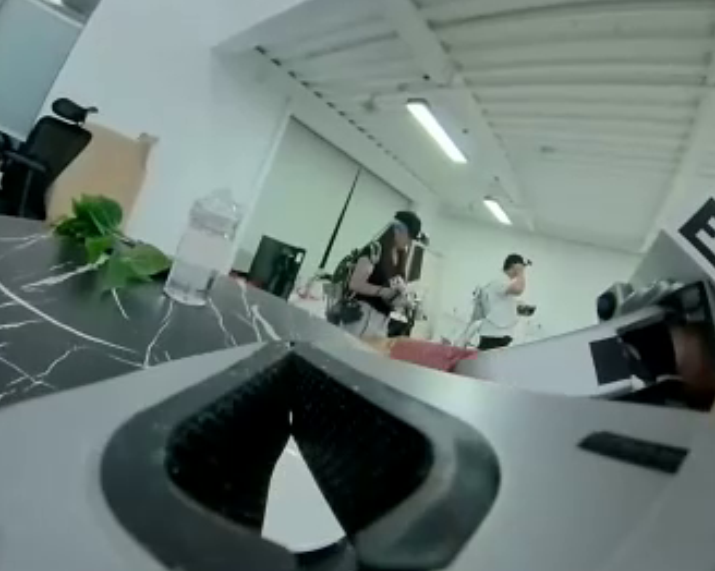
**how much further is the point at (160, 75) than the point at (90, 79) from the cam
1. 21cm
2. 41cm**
2. 41cm

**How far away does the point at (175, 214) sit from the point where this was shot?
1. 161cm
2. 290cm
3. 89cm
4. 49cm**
2. 290cm

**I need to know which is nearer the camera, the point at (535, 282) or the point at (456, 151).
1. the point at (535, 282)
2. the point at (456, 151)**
2. the point at (456, 151)

